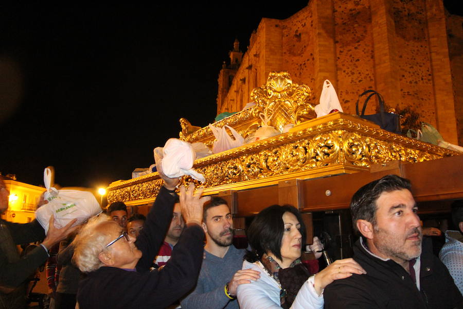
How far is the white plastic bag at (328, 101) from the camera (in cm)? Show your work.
Opposite edges: (325, 79), (336, 111)
Real span ≈ 29.8 cm
Apparent span = √((336 − 325)² + (111 − 79)²) = 34 px
Focal length ≈ 350 px
Distance = focal length × real span ÷ apparent span = 350 × 29.8 ÷ 34 = 306.8 cm
